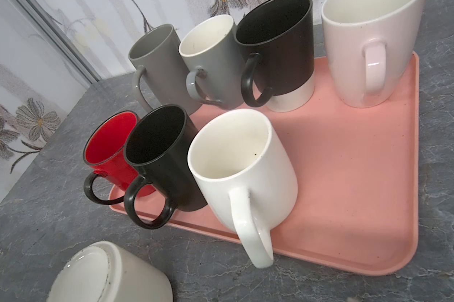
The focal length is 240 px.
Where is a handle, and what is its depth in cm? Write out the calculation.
Position in the image: (253, 233)
Opposite edges: (231, 189), (270, 266)
Size in pixels = sqrt((270 - 231)**2 + (266 - 189)**2) = 86 px
True size ~ 6.7 cm
Distance from the camera = focal length * true size / size in pixels = 240 * 6.7 / 86 = 18.7 cm
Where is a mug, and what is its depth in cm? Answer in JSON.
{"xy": [241, 143], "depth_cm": 25.4}
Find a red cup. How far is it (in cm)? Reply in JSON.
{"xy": [113, 166], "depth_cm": 30.3}
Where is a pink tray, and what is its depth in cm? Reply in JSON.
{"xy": [349, 228], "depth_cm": 22.2}
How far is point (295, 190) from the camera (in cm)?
23.9
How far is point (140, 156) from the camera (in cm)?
28.7
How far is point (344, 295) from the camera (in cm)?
20.0
